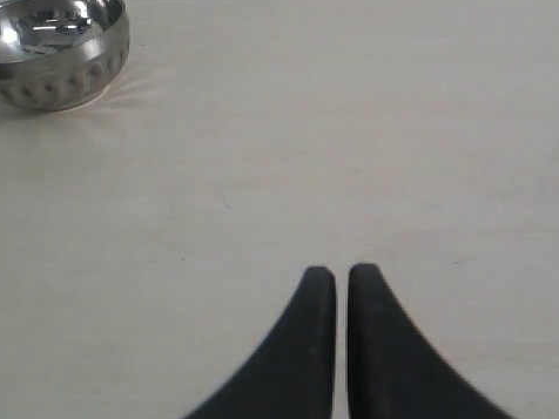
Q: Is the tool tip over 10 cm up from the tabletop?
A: yep
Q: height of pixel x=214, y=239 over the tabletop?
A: It's 0.0 cm up.
